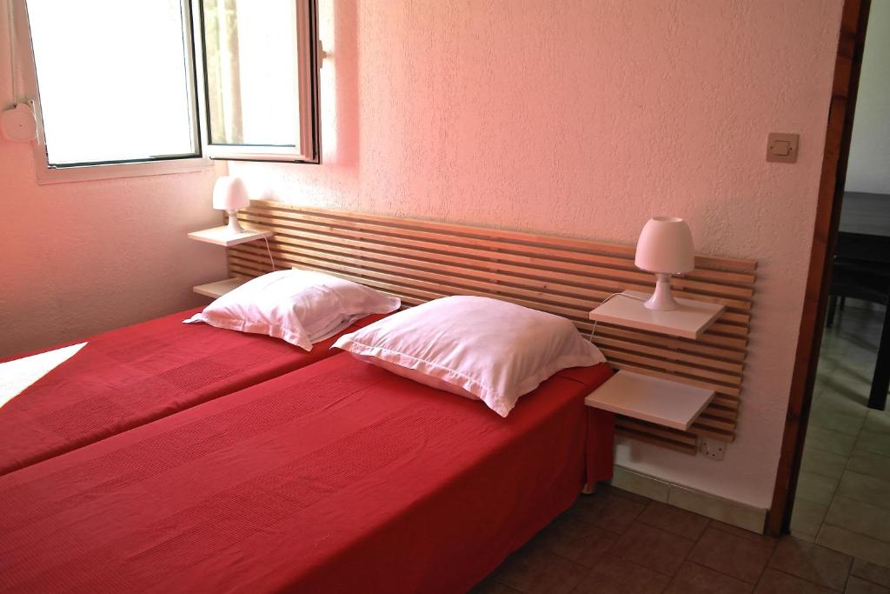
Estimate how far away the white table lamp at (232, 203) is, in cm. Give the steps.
Opposite edges: (231, 175), (231, 232)
Actual size ≈ 26.2 cm
Size in the image = 232 - 175 = 57 px
Focal length ≈ 730 px
Distance = focal length · actual size / size in the image = 730 · 26.2 / 57 = 335.5 cm
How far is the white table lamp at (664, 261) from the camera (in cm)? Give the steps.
Opposite edges: (664, 216), (664, 310)
Actual size ≈ 28.6 cm
Size in the image = 310 - 216 = 94 px
Distance = focal length · actual size / size in the image = 730 · 28.6 / 94 = 222.1 cm
